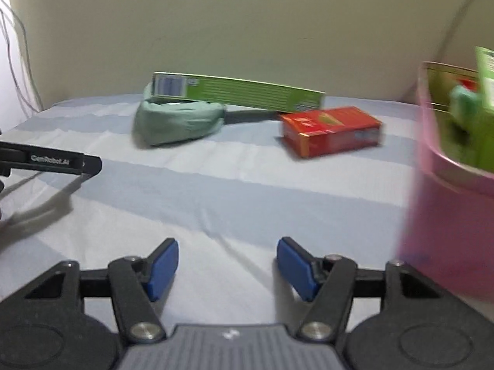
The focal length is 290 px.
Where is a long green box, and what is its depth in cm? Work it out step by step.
Position in the image: (243, 90)
Opposite edges: (236, 105), (239, 79)
Span in pixels = sqrt((239 - 236)^2 + (105 - 79)^2) = 26 px
Actual span ≈ 2.9 cm
Distance from the camera = focal length * actual span / span in pixels = 290 * 2.9 / 26 = 32.3 cm
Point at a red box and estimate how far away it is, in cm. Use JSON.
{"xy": [331, 131], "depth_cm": 23.5}
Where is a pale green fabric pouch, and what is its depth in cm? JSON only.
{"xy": [181, 121], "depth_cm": 29.6}
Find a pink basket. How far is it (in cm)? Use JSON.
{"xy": [473, 190], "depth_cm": 8.2}
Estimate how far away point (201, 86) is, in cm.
30.8
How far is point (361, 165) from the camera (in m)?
0.217
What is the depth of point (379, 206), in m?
0.175
